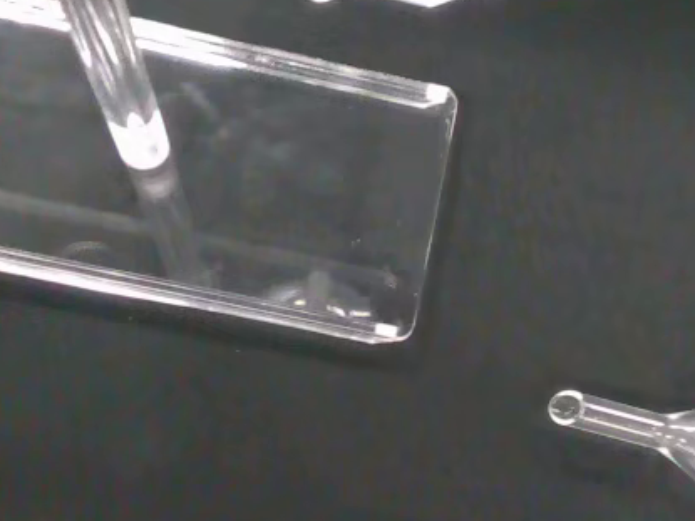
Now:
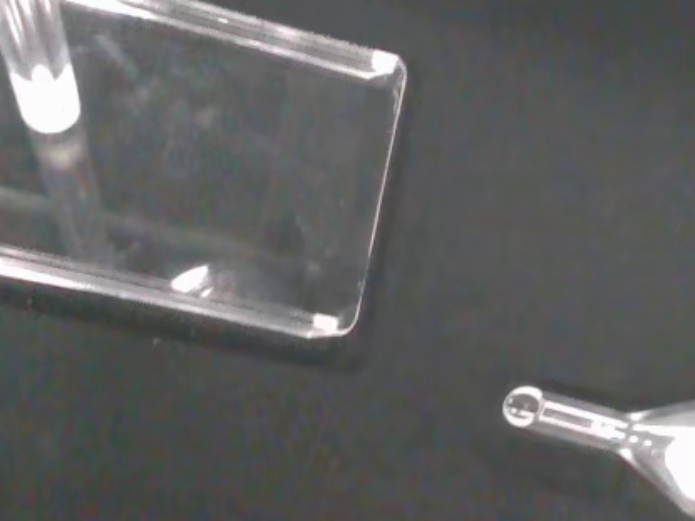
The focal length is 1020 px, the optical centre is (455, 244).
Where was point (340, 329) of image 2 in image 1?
[399, 335]
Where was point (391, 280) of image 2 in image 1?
[445, 292]
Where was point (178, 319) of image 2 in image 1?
[256, 328]
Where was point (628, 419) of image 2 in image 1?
[666, 419]
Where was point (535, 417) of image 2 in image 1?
[576, 418]
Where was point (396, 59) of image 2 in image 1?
[447, 90]
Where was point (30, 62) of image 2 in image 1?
[124, 111]
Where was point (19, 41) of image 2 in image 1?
[112, 93]
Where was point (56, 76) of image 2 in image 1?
[146, 121]
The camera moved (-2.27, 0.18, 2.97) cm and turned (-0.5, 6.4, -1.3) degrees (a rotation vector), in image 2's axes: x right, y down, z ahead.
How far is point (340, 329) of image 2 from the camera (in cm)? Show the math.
Match in image 1: (399, 335)
Lens distortion: small
With the camera's turn undone = (399, 335) rotated by (0.5, -6.4, 1.3) degrees = (282, 325)
Disparity in x = 282 - 340 = -58 px
Pixels from centre = 282 - 455 = -173 px
Depth = (focal length * move right - pixels from centre * move ahead) / disparity = (1020 * (-2.27) - (-173) * 2.97) / (-58) = (-2315.4 - (-513.81)) / (-58) = -1801.59 / (-58) = 31.1 cm
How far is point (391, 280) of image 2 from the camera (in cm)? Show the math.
Match in image 1: (445, 292)
Lens distortion: small
With the camera's turn undone = (445, 292) rotated by (0.5, -6.4, 1.3) degrees = (329, 282)
Disparity in x = 329 - 391 = -62 px
Pixels from centre = 329 - 455 = -126 px
Depth = (focal length * move right - pixels from centre * move ahead) / disparity = (1020 * (-2.27) - (-126) * 2.97) / (-62) = (-2315.4 - (-374.22)) / (-62) = -1941.18 / (-62) = 31.3 cm
